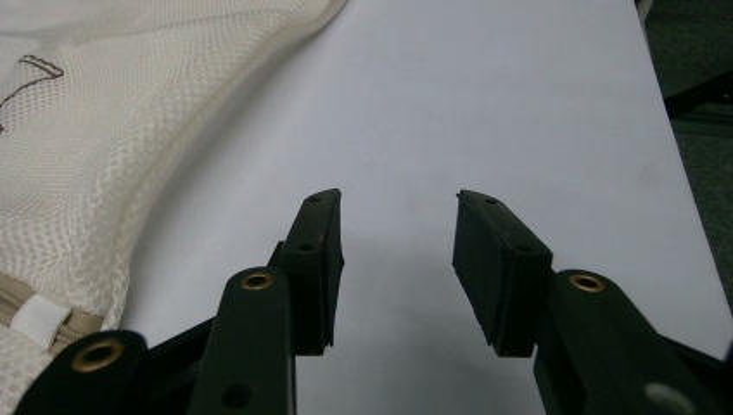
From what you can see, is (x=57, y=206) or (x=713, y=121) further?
(x=713, y=121)

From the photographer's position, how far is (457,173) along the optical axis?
0.165m

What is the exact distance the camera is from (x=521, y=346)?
3.09 inches

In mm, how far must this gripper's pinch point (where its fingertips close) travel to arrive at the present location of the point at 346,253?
40

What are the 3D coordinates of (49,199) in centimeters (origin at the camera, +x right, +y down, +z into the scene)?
(-15.7, -0.4, 18.5)

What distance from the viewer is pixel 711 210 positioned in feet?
2.735

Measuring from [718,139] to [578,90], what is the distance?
1.106 m

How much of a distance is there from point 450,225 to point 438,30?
153 millimetres

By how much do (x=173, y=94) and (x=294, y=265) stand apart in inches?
6.05

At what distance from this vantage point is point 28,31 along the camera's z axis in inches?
12.62

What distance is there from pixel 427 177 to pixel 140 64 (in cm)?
20.4

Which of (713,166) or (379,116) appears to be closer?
(379,116)

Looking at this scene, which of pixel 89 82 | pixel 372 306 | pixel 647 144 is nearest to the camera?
pixel 372 306

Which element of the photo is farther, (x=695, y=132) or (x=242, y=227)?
(x=695, y=132)

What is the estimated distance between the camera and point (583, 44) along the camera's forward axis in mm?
211

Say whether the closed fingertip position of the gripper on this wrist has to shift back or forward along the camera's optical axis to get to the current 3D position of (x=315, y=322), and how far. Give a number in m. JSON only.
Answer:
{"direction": "back", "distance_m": 0.036}

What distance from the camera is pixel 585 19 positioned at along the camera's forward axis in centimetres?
22.6

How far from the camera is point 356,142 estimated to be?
0.607 ft

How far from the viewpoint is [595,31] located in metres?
0.217

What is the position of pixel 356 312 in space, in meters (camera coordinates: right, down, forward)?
(-0.003, 0.037, 0.132)

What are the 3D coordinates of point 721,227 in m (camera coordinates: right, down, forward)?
(0.769, 0.044, 0.807)

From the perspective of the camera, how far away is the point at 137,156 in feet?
0.525

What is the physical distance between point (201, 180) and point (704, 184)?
1117 mm

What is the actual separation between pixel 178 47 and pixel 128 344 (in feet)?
0.746

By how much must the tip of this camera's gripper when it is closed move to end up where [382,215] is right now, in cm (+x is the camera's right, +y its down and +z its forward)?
(-0.2, -0.3, 4.4)

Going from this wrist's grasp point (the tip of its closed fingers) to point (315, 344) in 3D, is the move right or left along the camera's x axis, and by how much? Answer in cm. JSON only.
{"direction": "left", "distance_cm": 1.9}

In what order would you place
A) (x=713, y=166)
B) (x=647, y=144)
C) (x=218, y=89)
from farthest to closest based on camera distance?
1. (x=713, y=166)
2. (x=218, y=89)
3. (x=647, y=144)
